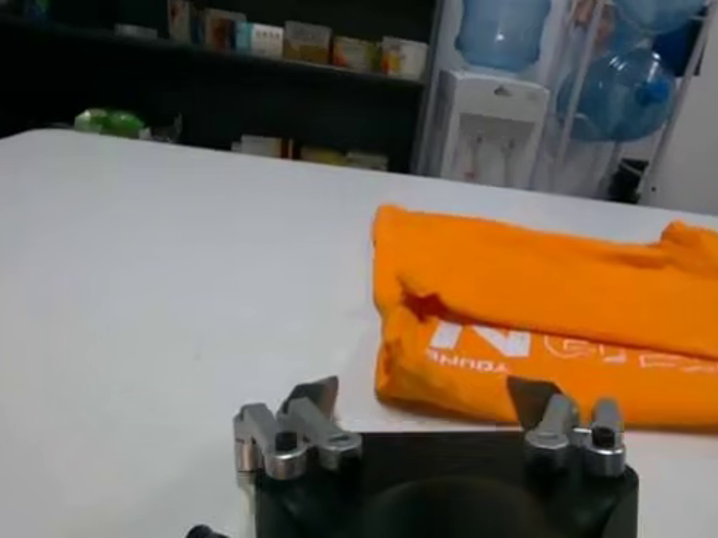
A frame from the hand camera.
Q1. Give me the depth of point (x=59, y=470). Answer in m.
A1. It's 0.20 m away.

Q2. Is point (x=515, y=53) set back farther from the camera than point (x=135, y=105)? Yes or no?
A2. no

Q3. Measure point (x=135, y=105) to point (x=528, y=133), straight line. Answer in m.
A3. Looks like 1.36 m.

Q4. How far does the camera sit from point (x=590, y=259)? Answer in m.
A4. 0.44 m, roughly.

